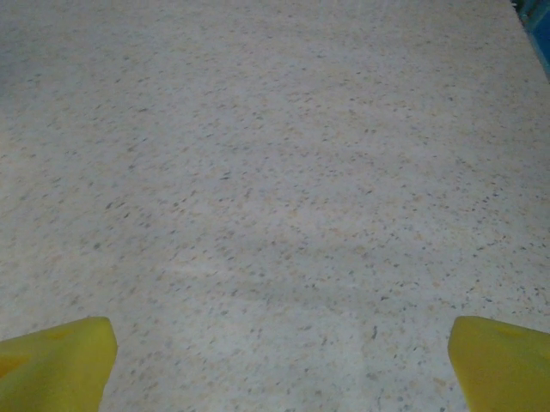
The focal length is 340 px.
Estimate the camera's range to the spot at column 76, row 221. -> 0.236 m
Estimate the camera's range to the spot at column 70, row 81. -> 0.303 m
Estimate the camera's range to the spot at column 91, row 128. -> 0.278 m
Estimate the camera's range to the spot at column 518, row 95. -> 0.335 m
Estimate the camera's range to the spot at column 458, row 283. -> 0.232 m
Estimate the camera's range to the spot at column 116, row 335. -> 0.201 m
